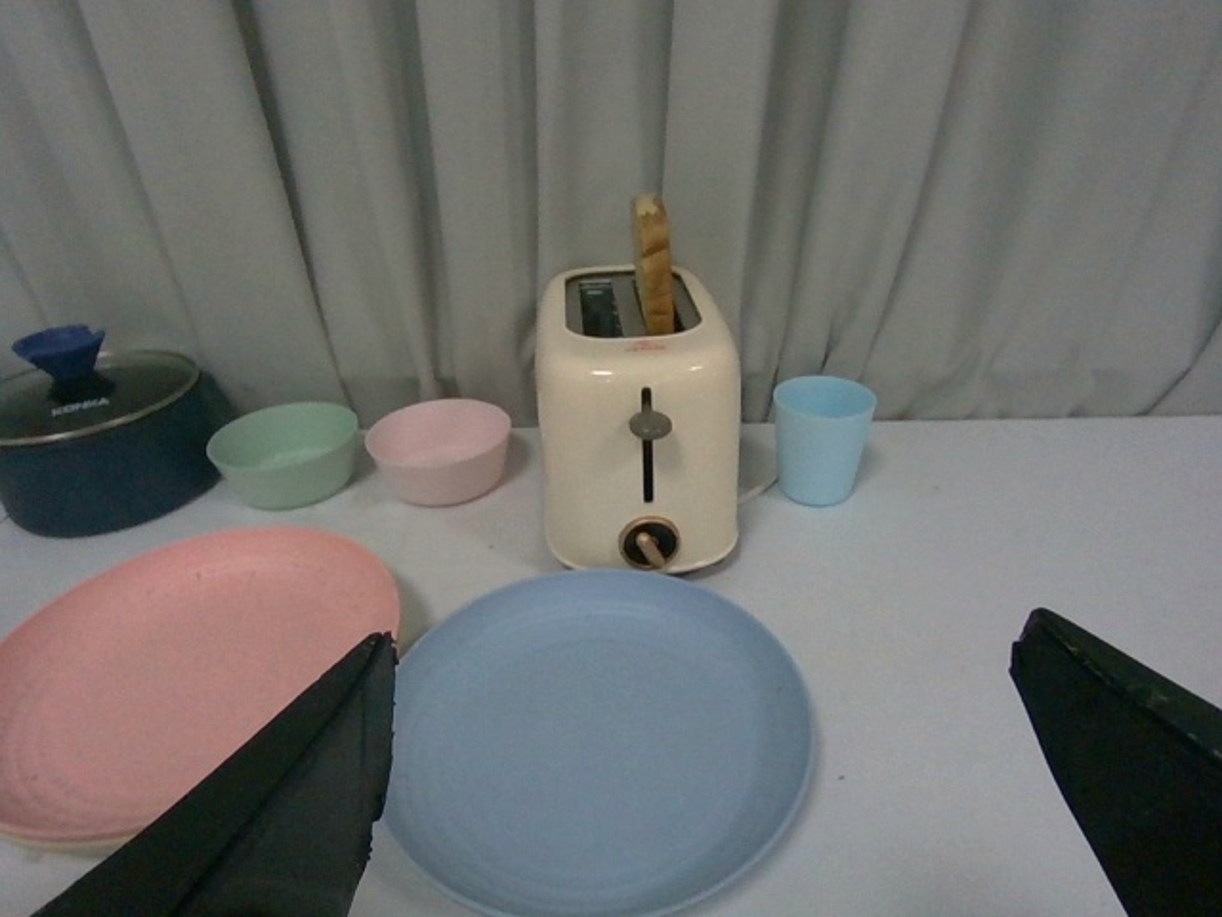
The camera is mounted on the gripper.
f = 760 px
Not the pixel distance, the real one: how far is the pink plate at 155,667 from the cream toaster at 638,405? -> 335 mm
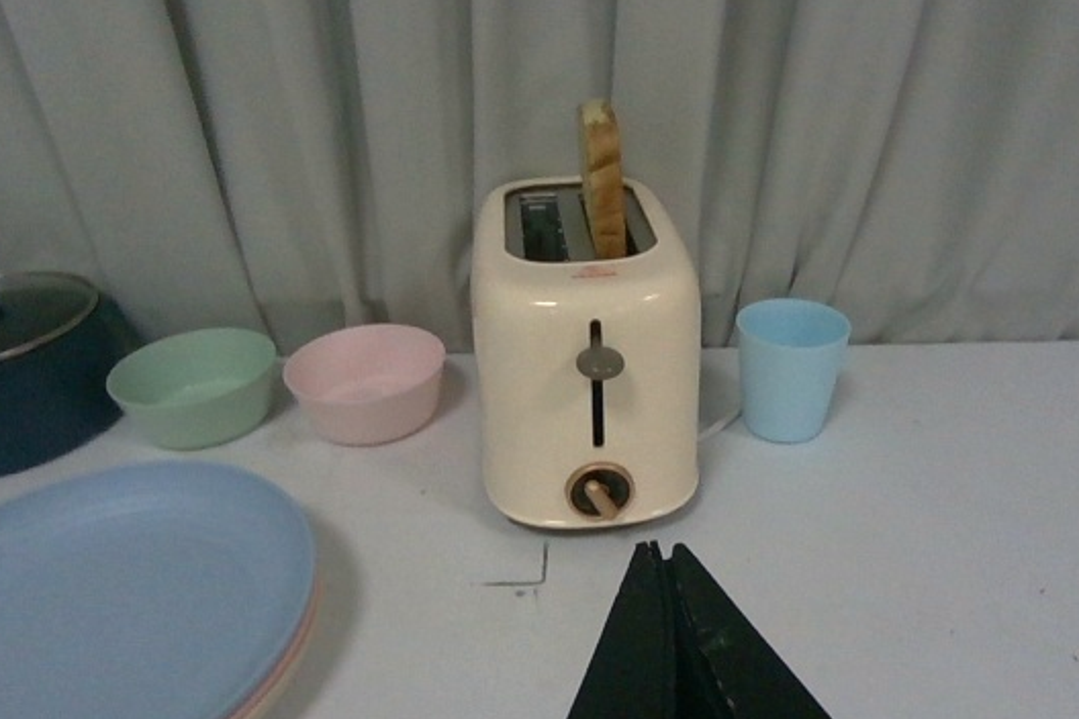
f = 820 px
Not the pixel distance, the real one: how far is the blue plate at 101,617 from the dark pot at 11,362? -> 210 mm
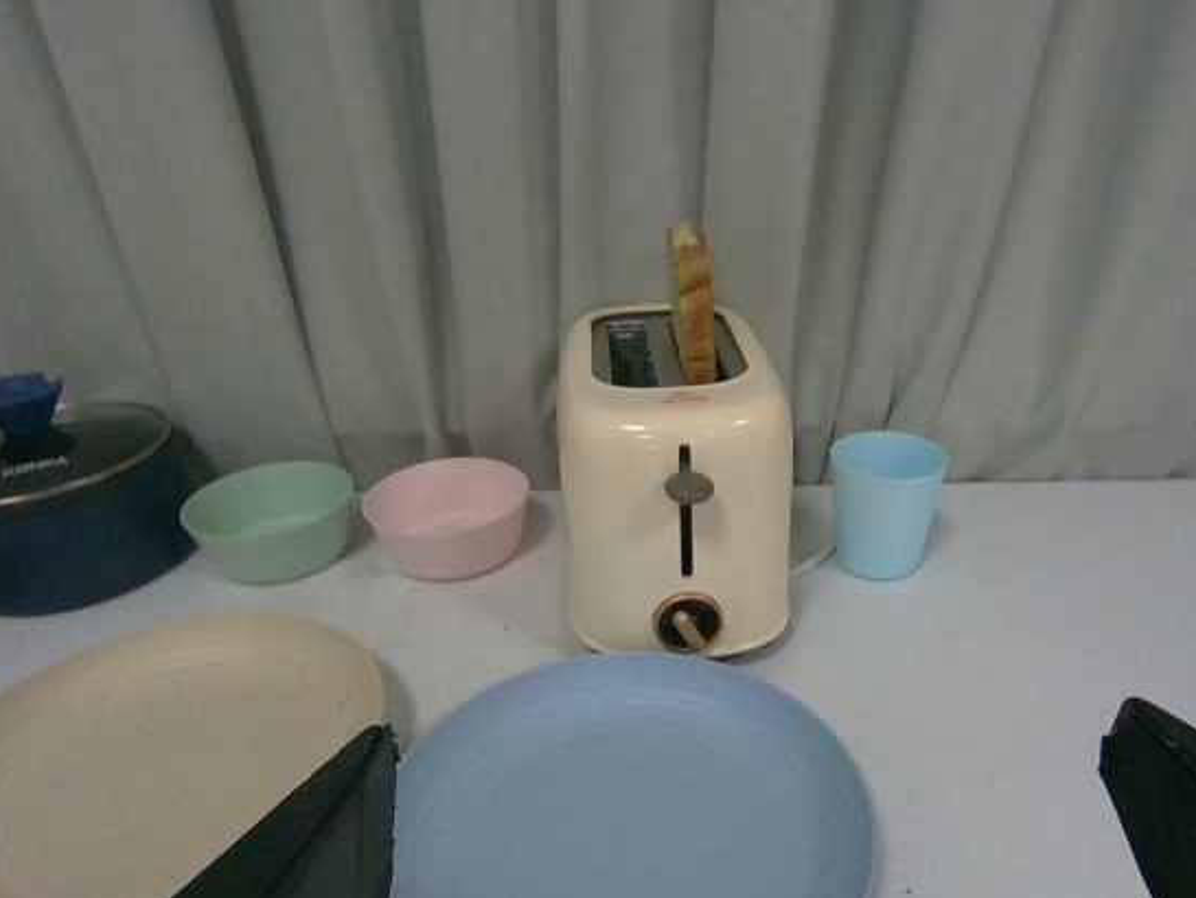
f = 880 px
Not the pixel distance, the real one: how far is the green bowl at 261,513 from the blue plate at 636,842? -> 432 mm
